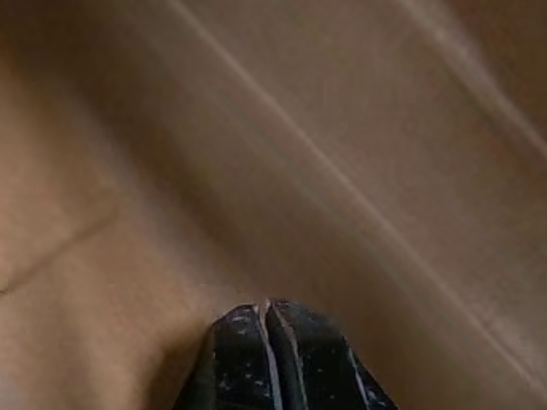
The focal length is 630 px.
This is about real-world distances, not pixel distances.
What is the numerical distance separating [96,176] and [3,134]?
0.019 metres

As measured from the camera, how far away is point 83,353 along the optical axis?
83mm

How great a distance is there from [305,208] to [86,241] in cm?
8.3

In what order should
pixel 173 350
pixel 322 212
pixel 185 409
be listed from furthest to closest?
pixel 322 212, pixel 173 350, pixel 185 409

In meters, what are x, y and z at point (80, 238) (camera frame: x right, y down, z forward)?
(-0.031, 0.005, 0.098)

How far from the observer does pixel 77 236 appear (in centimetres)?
9.8

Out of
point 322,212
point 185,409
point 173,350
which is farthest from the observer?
point 322,212

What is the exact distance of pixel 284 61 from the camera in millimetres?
192

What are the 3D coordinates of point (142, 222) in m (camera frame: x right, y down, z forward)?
(-0.024, 0.003, 0.114)

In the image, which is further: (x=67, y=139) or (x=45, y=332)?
(x=67, y=139)

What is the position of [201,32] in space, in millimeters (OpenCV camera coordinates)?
(-22, -51, 189)

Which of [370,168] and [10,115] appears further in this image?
[370,168]

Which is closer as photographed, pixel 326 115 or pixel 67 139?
pixel 67 139

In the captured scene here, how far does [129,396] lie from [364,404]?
0.032 meters

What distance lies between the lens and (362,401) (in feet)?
0.236

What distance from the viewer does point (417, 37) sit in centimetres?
18.6

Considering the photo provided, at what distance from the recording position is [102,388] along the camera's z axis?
81mm

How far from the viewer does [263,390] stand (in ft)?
0.240

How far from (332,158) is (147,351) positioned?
11.0 cm

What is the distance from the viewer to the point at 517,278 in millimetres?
187

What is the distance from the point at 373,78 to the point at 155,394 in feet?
0.418

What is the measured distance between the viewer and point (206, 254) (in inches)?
4.89
